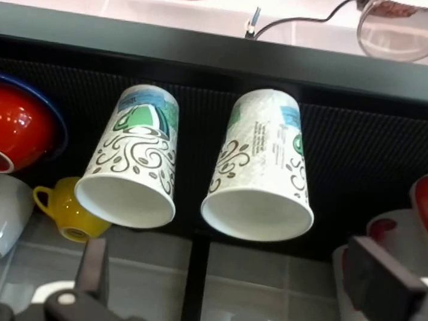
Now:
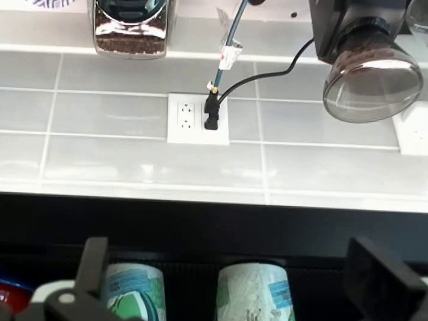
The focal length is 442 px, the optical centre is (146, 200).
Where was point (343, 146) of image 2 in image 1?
hidden
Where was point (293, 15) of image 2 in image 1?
out of view
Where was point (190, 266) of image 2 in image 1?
[205, 96]
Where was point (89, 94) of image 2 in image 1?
hidden
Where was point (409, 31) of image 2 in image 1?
out of view
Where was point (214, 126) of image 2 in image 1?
hidden
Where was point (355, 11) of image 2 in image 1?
out of view
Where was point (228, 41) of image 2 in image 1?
out of view
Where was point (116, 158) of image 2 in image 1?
hidden
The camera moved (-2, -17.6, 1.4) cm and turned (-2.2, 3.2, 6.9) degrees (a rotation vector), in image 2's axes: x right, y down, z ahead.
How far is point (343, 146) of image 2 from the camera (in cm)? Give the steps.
Match in image 1: hidden, so can't triangulate
Estimated depth ≈ 85.4 cm
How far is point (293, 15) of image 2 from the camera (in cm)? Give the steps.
Match in image 1: out of view, so can't triangulate
Estimated depth ≈ 94.4 cm
